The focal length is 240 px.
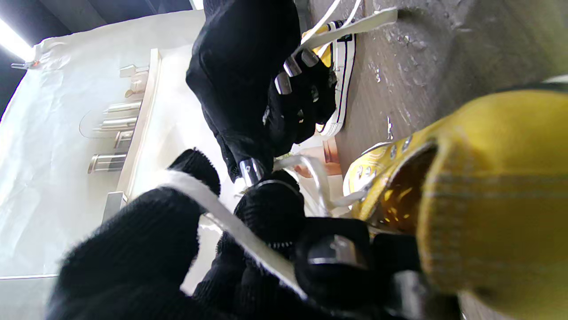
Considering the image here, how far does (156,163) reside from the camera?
22.53 inches

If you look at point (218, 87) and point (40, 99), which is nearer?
point (218, 87)

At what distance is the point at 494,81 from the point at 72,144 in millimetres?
808

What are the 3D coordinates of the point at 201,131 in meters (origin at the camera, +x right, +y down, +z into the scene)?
(-0.182, -0.101, 0.598)

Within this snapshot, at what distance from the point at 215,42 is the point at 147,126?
589mm

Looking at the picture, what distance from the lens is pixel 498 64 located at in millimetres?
96

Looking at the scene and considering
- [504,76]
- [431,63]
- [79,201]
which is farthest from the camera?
[79,201]

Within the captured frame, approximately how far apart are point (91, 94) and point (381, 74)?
2.561 ft

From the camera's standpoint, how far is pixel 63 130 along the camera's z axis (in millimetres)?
643

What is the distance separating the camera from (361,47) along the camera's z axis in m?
0.295

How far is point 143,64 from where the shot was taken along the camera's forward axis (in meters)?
0.709

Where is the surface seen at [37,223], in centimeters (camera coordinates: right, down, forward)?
(-52.6, 11.2, 52.7)

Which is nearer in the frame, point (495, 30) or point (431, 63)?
point (495, 30)

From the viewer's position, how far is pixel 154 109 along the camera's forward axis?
2.083 feet

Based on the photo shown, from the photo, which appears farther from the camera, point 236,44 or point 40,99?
point 40,99

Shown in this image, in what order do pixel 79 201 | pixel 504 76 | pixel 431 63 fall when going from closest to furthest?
pixel 504 76 < pixel 431 63 < pixel 79 201

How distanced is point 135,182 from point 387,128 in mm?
538

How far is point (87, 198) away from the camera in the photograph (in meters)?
0.546

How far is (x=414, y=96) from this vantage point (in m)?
0.176

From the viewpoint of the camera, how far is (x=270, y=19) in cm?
12.1

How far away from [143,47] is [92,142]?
33.3 centimetres

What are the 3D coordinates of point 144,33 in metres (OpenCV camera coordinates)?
(-0.411, -0.438, 0.759)

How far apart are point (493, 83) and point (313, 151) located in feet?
1.494
